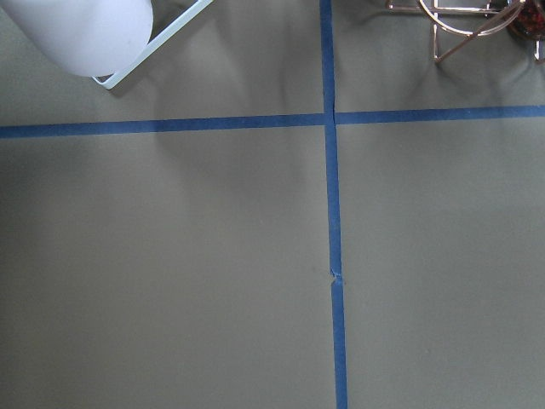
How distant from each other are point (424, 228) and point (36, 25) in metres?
0.308

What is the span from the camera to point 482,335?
344mm

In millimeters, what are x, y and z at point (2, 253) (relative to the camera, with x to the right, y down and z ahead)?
(-226, 39, 329)

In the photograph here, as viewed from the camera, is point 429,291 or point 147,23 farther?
point 429,291

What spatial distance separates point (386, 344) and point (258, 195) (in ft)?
0.555

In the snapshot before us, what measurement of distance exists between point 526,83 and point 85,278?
1.345 ft

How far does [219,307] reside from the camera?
1.103ft

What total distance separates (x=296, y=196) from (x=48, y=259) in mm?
215

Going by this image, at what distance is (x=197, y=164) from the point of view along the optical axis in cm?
33.2

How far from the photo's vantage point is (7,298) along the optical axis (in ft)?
1.084

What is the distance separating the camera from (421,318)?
1.122 ft

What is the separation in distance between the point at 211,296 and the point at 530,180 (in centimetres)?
29.1

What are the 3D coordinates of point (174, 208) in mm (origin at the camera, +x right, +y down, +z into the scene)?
(-82, 1, 333)

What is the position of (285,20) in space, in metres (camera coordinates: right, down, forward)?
(0.011, -0.155, 0.331)

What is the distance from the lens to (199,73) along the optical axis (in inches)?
12.99

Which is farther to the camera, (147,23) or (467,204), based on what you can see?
(467,204)

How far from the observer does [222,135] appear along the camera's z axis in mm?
332

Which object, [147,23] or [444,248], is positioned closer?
[147,23]

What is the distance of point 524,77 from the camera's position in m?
0.339

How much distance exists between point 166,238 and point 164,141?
3.20 inches

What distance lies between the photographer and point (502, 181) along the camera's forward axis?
0.341 meters
